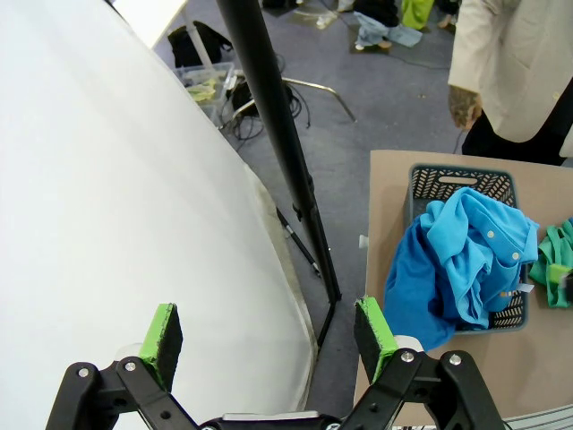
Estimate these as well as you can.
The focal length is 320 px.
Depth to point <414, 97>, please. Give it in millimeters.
Approx. 1800 mm.

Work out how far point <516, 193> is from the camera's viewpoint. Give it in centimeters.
Approx. 49.6 cm.

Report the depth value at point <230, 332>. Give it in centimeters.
Approx. 59.8 cm.

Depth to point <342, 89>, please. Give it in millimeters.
Approx. 1928 mm.

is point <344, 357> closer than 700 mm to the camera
No.

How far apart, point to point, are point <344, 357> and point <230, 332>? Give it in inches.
Approx. 38.7 in.

